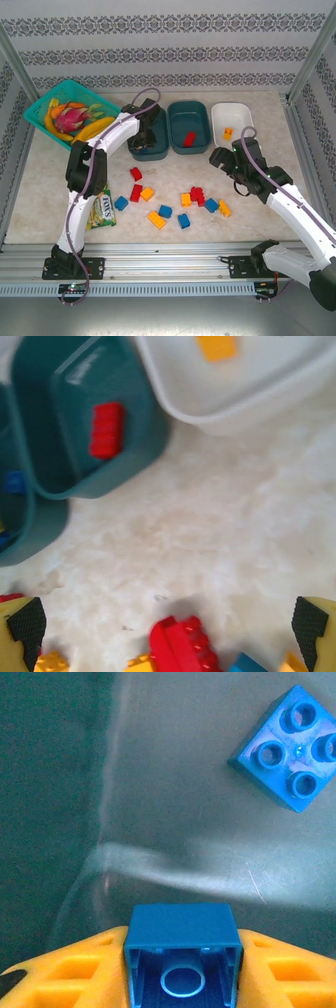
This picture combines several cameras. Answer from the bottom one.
the teal tub @ (172, 812) camera depth: 0.121 metres
the blue brick @ (183, 952) or point (213, 814) farther away: point (213, 814)
point (290, 820) depth estimate: 0.121 metres
